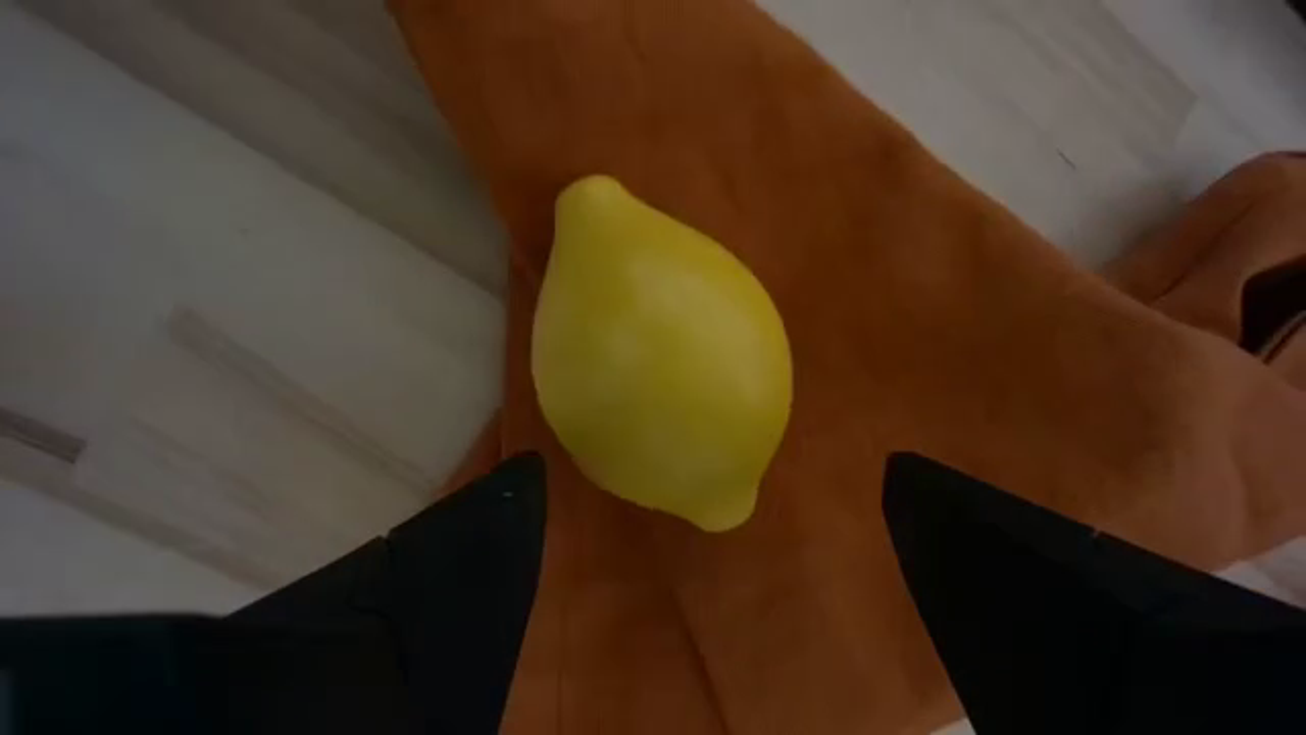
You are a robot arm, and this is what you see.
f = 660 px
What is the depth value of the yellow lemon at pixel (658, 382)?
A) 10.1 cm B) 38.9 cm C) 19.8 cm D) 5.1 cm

A) 10.1 cm

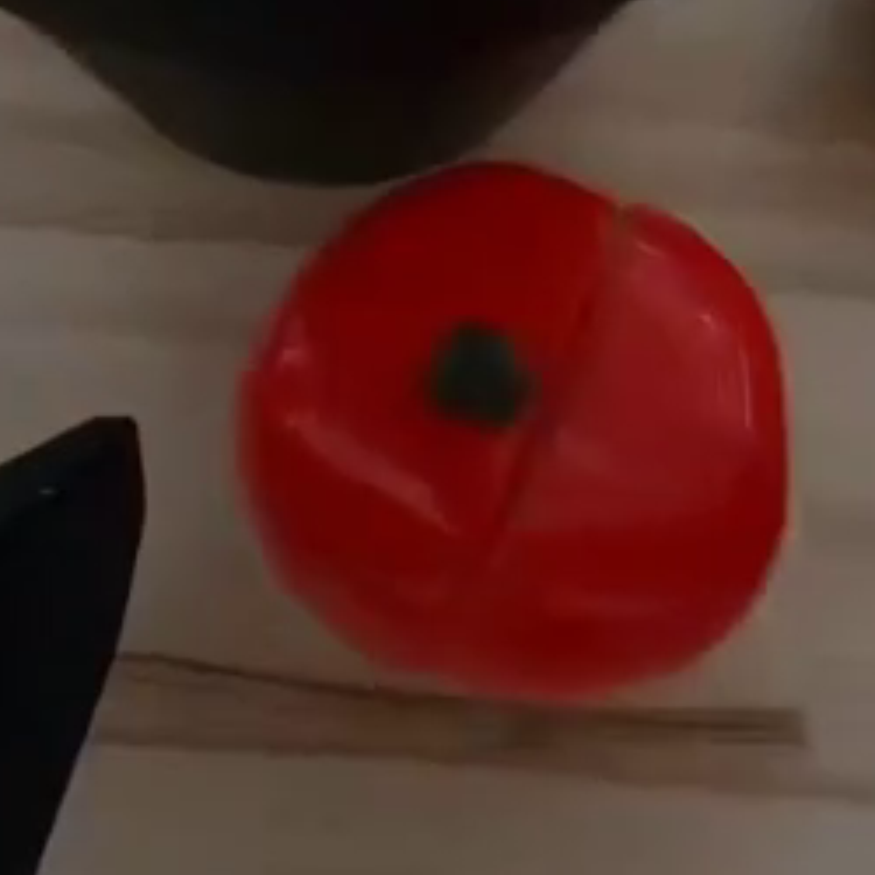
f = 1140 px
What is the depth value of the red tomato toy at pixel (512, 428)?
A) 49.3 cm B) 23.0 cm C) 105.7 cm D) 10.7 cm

D) 10.7 cm

